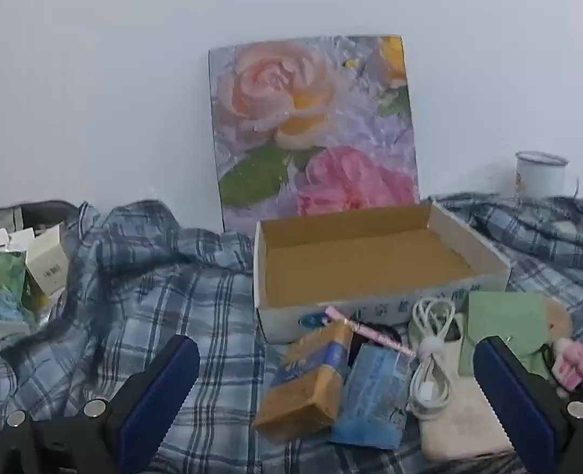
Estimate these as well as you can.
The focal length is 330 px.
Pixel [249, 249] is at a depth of 42.6 centimeters.
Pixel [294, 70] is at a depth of 44.9 centimeters.
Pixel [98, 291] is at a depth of 31.0 centimeters.
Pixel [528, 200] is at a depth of 44.2 centimeters.
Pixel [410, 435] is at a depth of 17.5 centimeters.
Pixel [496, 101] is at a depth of 51.1 centimeters.
